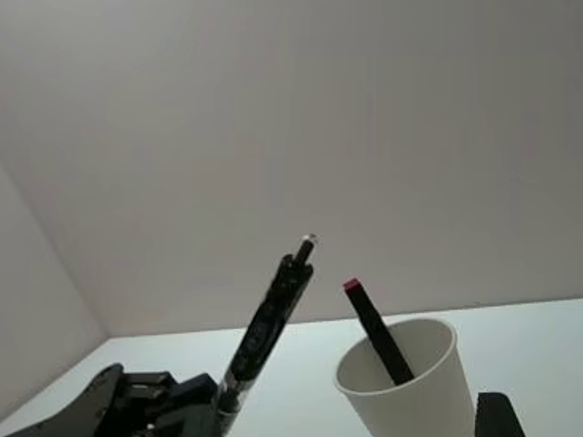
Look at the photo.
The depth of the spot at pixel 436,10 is 53.6 centimeters.
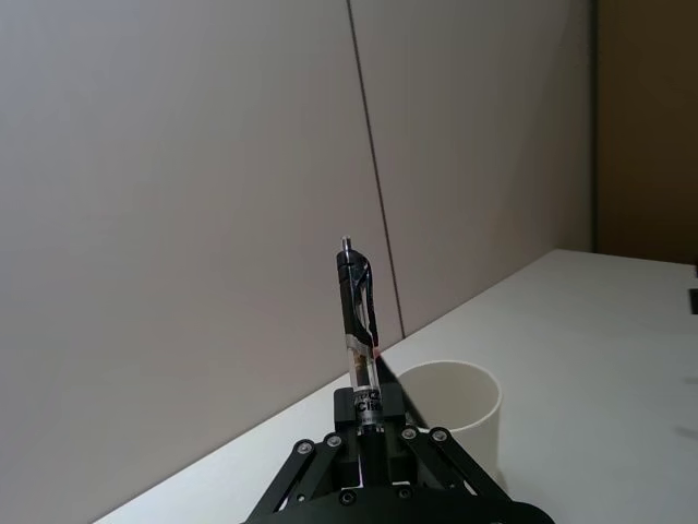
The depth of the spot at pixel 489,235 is 72.5 centimeters.
